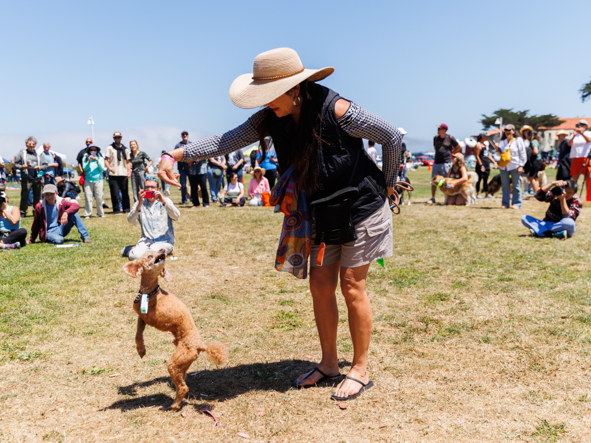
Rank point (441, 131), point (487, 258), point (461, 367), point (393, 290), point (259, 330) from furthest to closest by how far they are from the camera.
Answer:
point (441, 131), point (487, 258), point (393, 290), point (259, 330), point (461, 367)

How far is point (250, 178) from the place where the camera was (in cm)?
2705

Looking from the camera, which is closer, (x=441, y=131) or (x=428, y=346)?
(x=428, y=346)

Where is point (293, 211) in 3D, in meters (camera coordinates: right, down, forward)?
(-0.01, -0.06, 2.96)

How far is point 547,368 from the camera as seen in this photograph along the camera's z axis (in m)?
3.42

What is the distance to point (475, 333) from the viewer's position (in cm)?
412

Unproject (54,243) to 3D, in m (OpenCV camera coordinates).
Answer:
(-4.06, 0.37, 8.33)

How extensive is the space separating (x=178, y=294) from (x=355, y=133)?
323cm

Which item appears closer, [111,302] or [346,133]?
[346,133]

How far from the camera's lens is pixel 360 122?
110 inches

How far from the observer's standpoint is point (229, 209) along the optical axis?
12776mm

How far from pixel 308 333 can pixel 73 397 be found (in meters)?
1.86

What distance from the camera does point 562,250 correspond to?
23.3ft

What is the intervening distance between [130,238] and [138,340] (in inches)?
244

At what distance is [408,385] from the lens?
325cm

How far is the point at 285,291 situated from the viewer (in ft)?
17.8

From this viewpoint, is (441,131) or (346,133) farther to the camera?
(441,131)

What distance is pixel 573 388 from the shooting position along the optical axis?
3133mm

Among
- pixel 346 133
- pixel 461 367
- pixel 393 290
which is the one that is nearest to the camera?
pixel 346 133

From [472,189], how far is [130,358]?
11.2m

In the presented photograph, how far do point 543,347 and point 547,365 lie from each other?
1.10 ft

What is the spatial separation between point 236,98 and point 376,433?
198cm

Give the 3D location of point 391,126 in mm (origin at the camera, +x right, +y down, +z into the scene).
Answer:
(561, -560, 2912)
